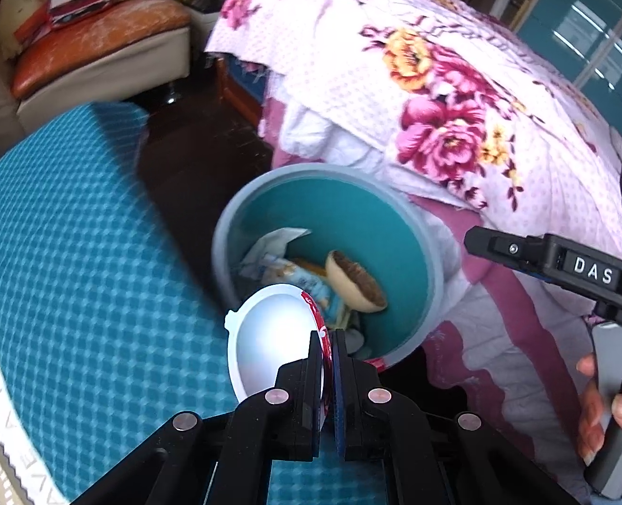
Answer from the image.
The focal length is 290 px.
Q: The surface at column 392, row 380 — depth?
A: 520 millimetres
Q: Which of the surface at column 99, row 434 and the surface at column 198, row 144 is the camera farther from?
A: The surface at column 198, row 144
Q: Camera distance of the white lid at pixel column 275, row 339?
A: 146 millimetres
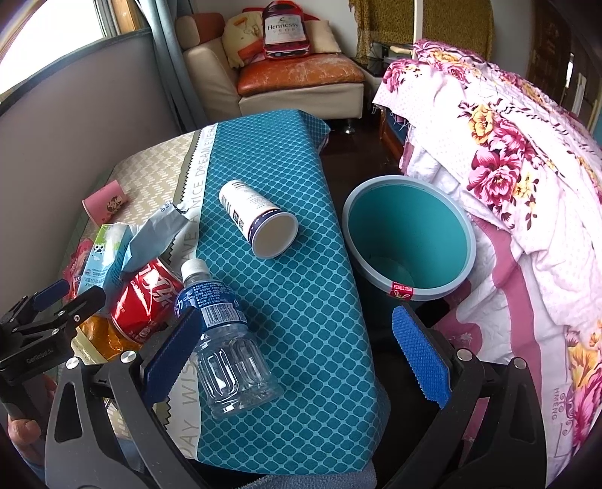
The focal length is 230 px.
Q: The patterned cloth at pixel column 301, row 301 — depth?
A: 234 millimetres
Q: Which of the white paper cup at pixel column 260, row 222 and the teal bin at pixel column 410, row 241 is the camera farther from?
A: The teal bin
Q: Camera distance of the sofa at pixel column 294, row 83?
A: 915 millimetres
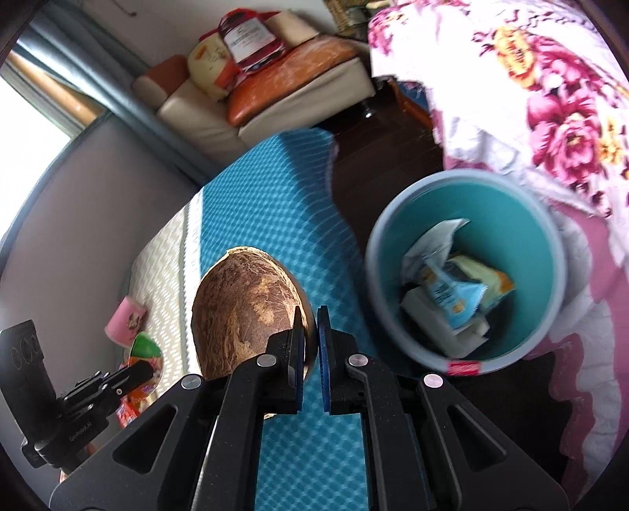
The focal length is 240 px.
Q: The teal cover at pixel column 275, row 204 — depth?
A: 308 millimetres
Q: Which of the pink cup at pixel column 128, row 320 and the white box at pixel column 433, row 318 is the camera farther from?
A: The pink cup
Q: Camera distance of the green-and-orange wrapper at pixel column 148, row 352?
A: 158 millimetres
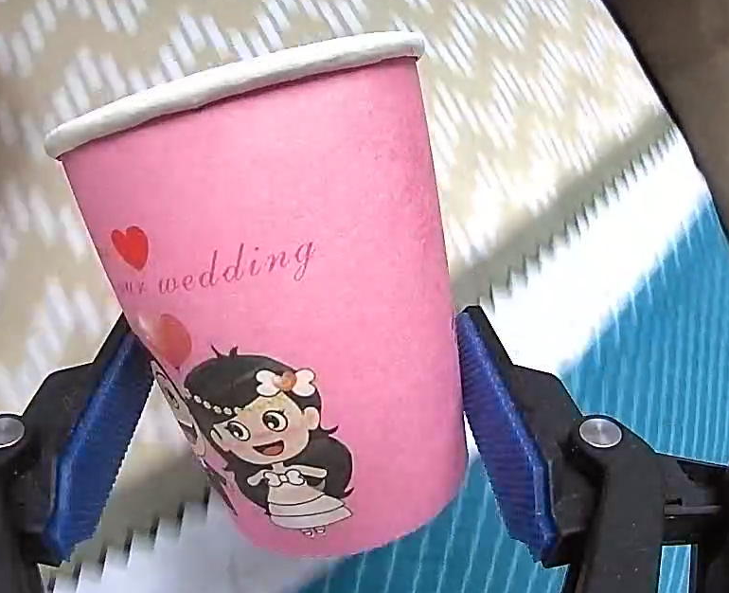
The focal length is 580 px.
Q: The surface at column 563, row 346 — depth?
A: 238 millimetres
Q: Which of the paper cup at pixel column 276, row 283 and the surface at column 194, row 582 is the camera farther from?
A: The surface at column 194, row 582
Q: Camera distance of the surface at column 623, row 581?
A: 56 millimetres
